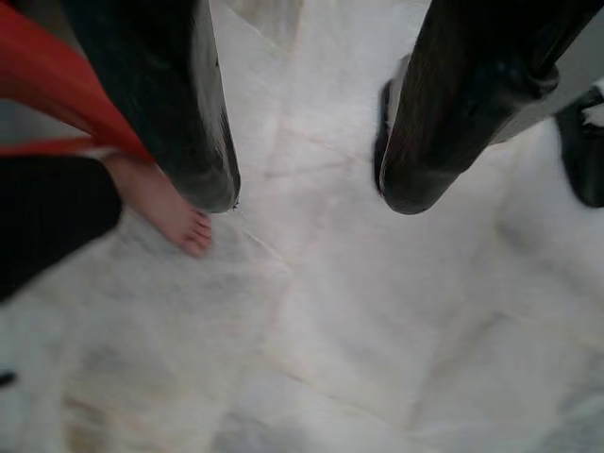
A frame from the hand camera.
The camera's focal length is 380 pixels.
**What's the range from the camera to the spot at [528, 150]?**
58 cm

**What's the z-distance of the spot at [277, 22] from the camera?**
62 cm

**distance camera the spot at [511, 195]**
58 cm

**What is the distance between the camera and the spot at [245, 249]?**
61 cm

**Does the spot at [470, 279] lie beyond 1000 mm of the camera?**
No

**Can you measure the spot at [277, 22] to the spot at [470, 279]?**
52 cm

